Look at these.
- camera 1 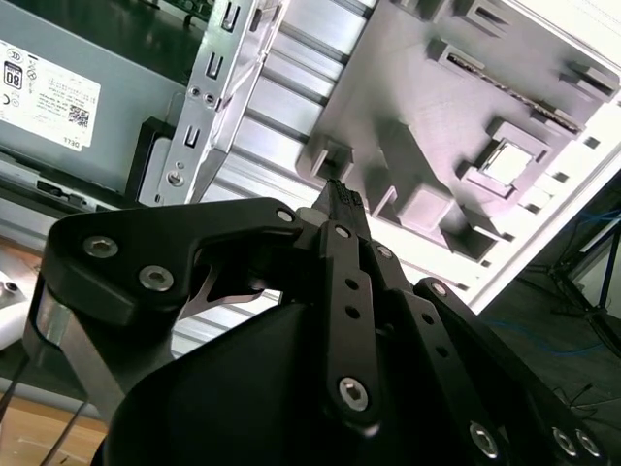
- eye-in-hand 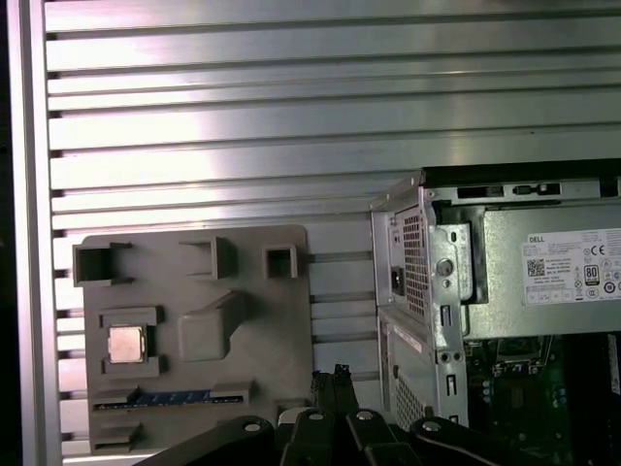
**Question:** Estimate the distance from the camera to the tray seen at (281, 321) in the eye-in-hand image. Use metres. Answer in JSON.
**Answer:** {"answer_m": 0.375}

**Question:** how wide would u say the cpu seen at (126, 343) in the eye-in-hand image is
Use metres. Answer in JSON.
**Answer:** {"answer_m": 0.034}

